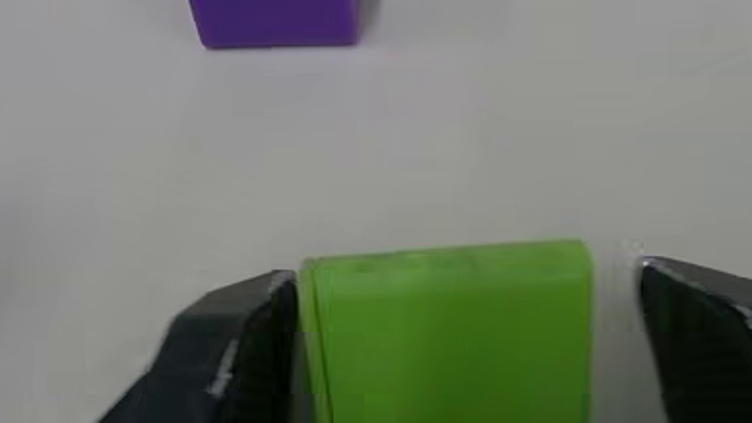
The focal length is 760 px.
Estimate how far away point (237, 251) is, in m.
0.11
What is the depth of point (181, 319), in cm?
8.6
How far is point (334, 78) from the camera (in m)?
0.13
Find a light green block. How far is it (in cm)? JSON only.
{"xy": [448, 379], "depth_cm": 8.5}
